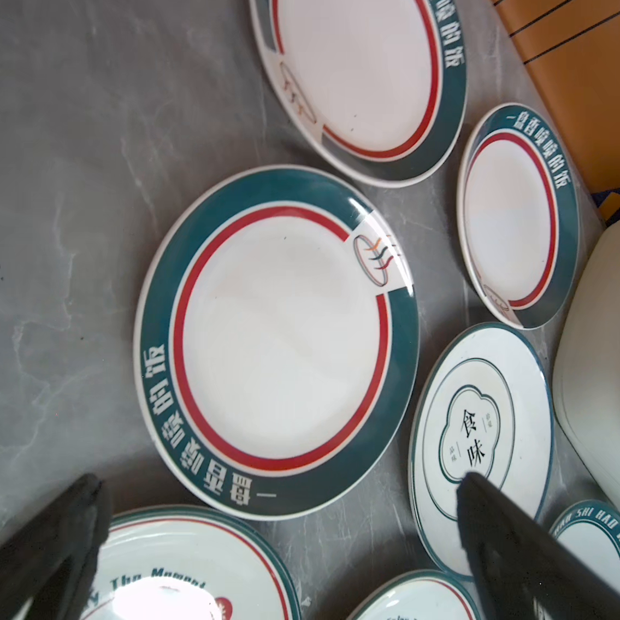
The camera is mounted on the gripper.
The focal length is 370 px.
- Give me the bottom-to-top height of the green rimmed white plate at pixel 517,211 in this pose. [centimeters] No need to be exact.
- 2 cm.
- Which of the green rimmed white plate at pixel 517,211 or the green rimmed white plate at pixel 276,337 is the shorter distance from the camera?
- The green rimmed white plate at pixel 276,337.
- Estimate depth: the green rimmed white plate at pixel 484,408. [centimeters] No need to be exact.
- 34 cm.
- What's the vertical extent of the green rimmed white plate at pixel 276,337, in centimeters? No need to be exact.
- 2 cm.
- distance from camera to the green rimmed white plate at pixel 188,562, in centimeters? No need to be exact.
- 20 cm.
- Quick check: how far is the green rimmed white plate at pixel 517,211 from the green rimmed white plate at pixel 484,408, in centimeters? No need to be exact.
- 19 cm.
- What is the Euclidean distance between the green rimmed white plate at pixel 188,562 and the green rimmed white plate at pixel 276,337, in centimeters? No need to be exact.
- 13 cm.
